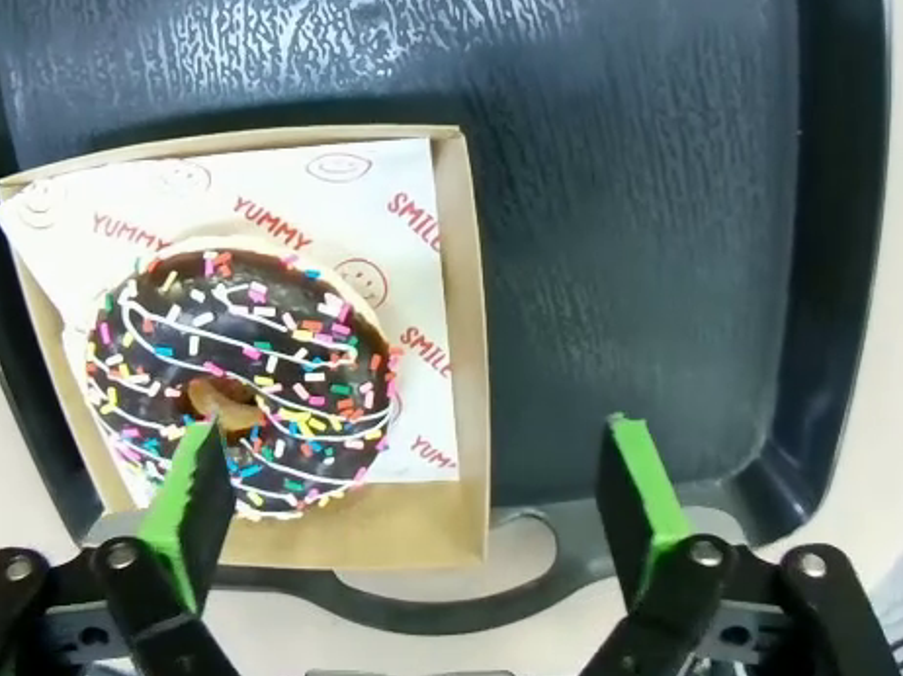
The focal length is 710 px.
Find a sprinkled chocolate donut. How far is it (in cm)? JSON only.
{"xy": [245, 337], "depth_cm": 18.3}
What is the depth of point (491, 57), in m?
0.192
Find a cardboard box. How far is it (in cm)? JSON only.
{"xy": [430, 524], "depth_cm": 21.9}
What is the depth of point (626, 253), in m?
0.212
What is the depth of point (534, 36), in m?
0.189
